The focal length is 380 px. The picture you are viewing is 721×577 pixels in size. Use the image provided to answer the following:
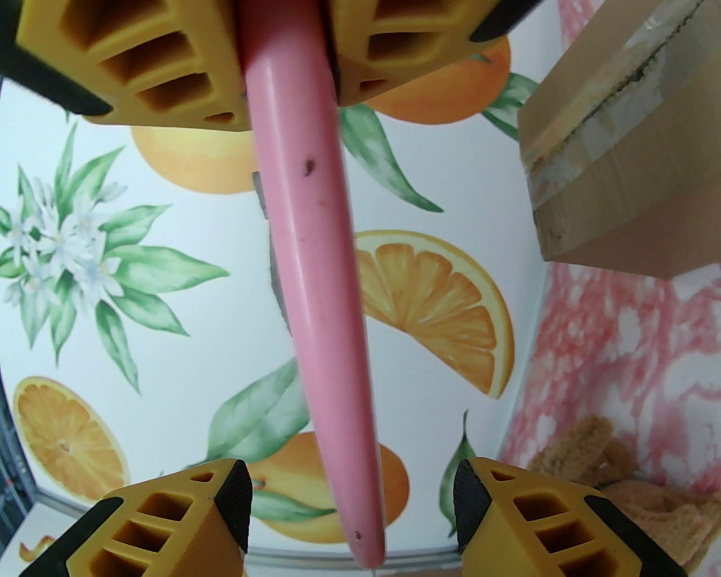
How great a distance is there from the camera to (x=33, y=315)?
449 mm

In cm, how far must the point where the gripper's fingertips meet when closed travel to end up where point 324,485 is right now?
54.0

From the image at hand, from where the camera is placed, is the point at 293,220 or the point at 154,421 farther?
the point at 154,421

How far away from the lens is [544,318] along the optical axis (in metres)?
0.473

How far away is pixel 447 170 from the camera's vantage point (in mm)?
457

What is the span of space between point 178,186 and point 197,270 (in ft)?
0.368

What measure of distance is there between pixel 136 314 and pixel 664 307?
630 millimetres

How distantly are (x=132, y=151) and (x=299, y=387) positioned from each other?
398 millimetres

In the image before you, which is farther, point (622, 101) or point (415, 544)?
point (415, 544)

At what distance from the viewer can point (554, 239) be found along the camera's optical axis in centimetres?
21.9

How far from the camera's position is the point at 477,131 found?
0.446 metres

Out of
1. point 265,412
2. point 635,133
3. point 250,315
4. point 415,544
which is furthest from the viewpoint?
point 415,544

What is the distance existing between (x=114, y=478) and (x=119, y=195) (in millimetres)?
505

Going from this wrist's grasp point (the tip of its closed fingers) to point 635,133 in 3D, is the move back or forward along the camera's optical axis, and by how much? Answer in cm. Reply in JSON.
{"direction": "forward", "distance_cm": 4.4}

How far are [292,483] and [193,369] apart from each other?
24.4 centimetres

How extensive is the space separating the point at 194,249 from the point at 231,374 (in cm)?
17.8

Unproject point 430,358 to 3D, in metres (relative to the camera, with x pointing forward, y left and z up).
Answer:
(0.516, -0.110, -0.094)

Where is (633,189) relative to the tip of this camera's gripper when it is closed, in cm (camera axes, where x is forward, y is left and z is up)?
(5.4, -15.0, 9.8)

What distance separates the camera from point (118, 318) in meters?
0.466

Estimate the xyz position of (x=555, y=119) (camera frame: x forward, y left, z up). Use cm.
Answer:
(20.4, -13.6, 11.4)

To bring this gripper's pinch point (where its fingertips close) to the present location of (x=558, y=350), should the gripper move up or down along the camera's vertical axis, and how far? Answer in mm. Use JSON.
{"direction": "down", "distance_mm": 31}

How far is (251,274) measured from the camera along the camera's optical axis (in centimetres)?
47.0

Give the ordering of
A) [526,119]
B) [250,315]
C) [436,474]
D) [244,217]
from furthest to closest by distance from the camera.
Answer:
[436,474]
[250,315]
[244,217]
[526,119]

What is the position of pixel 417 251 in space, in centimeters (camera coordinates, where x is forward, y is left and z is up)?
(47.9, -8.5, 5.0)

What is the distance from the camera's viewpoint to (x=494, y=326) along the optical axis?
20.20 inches

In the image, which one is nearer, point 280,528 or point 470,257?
point 470,257

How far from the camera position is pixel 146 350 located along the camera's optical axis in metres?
0.481
